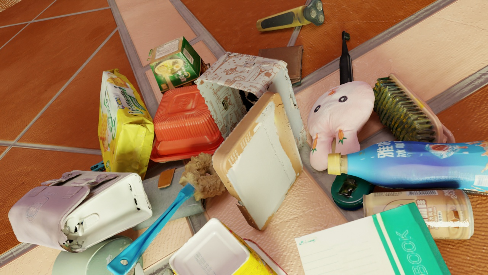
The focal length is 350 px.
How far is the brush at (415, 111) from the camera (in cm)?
53.5
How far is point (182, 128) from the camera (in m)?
0.661
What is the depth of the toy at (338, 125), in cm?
56.5
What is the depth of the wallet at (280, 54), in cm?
75.1
